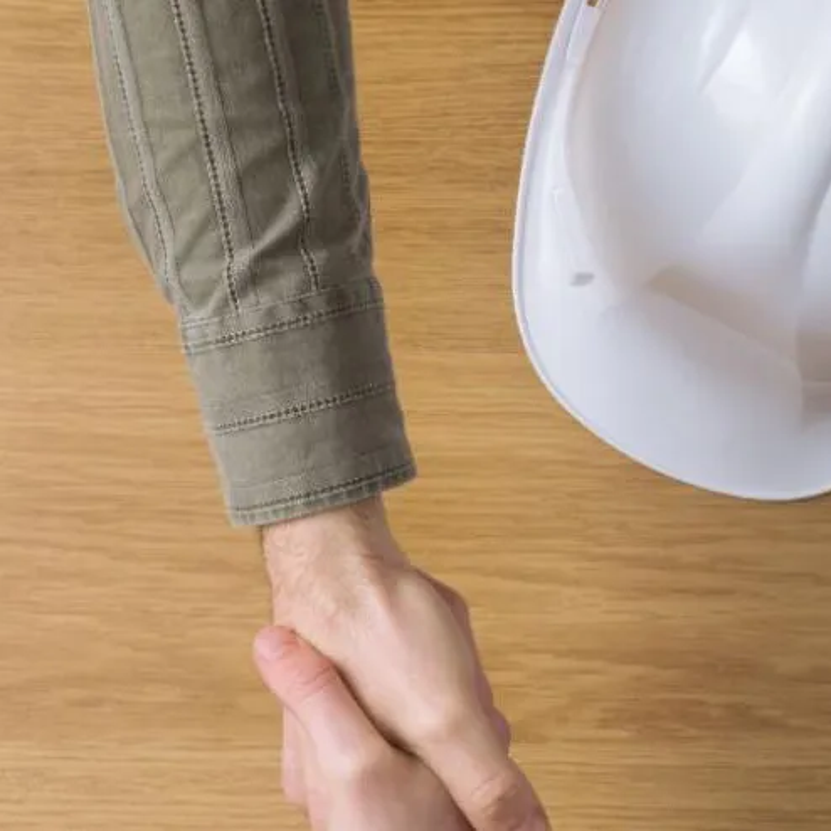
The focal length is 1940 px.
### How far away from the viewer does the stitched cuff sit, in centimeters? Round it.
~64 cm

